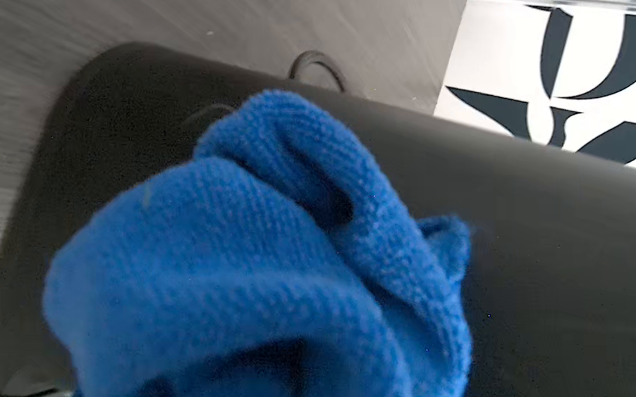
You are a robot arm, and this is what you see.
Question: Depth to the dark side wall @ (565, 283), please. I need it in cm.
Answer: 10.0 cm

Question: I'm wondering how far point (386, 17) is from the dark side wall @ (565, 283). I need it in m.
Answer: 0.350 m

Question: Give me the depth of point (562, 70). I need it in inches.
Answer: 24.5 in

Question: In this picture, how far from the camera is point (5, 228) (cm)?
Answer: 16.1 cm

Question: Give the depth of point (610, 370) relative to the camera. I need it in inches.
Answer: 3.7 in

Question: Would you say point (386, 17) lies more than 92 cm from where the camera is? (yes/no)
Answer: no

